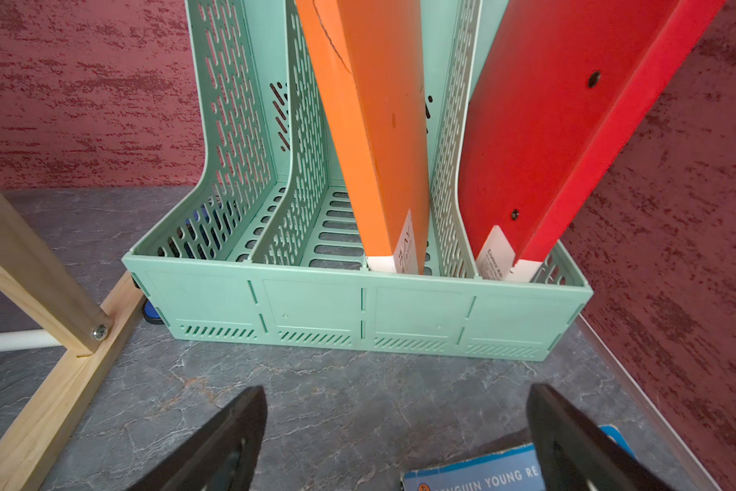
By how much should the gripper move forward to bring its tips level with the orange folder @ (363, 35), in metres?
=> 0.105 metres
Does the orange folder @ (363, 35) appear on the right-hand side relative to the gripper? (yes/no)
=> no
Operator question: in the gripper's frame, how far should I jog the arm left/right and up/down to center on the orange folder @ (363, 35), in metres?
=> left by 0.017 metres, then up by 0.113 metres
